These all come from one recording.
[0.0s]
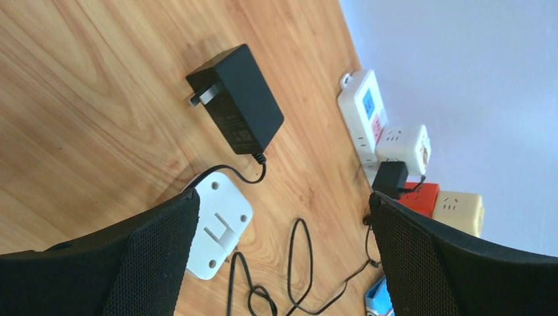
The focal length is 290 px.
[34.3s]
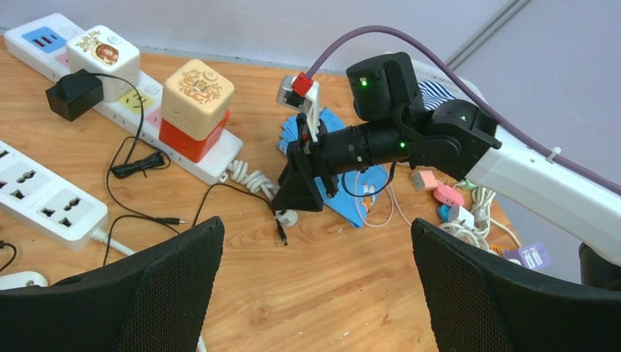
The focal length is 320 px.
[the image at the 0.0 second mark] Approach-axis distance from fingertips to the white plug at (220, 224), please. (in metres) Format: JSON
{"answer_m": 0.014}
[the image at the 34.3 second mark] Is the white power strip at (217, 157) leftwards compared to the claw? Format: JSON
{"answer": true}
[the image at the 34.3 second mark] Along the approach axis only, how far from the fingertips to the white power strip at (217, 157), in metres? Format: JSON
{"answer_m": 0.218}
